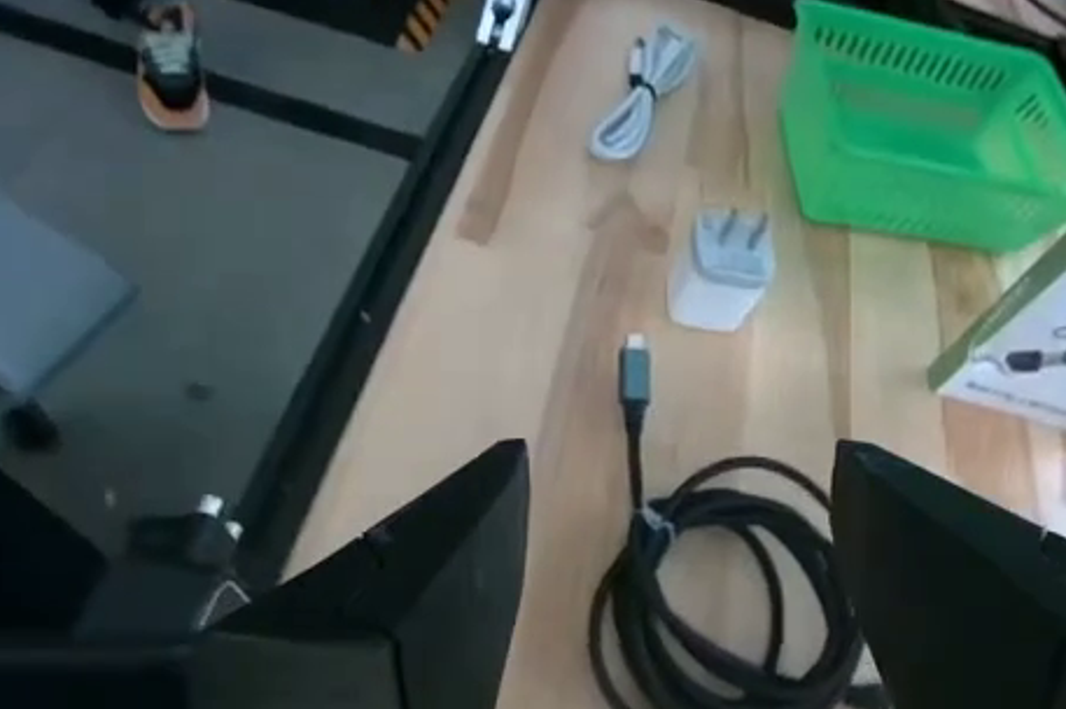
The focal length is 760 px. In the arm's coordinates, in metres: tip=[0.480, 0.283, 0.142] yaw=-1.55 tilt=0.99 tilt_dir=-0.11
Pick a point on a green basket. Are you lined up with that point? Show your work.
Green basket: at (948, 103)
Spot straight below the gripper: (562, 690)
Offset right in the picture ≈ 0.197 m
Offset up in the picture ≈ 0.305 m
Picture right, in the arm's axes = (cos(yaw), sin(yaw)) = (cos(-1.55), sin(-1.55)) = (0.021, -1.000)
Picture up, in the arm's axes = (-sin(yaw), cos(yaw)) = (1.000, 0.021)
Move = offset right · picture right + offset up · picture up = 0.197 · (0.021, -1.000) + 0.305 · (1.000, 0.021) = (0.309, -0.191) m
New position = tip + move = (0.480, 0.283) + (0.309, -0.191) = (0.789, 0.092) m
Length of the move = √(0.309² + (-0.191)²) = 0.363 m
Lined up (within 0.02 m)? 0.363 ≥ 0.02, so no
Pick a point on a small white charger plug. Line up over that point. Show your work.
Small white charger plug: at (721, 264)
Spot straight below the gripper: (562, 690)
Offset right in the picture ≈ 0.049 m
Offset up in the picture ≈ 0.147 m
Picture right, in the arm's axes = (cos(yaw), sin(yaw)) = (cos(-1.55), sin(-1.55)) = (0.021, -1.000)
Picture up, in the arm's axes = (-sin(yaw), cos(yaw)) = (1.000, 0.021)
Move = offset right · picture right + offset up · picture up = 0.049 · (0.021, -1.000) + 0.147 · (1.000, 0.021) = (0.148, -0.046) m
New position = tip + move = (0.480, 0.283) + (0.148, -0.046) = (0.628, 0.237) m
Length of the move = √(0.148² + (-0.046)²) = 0.155 m
Lined up before the move (within 0.02 m)? 0.155 ≥ 0.02, so no
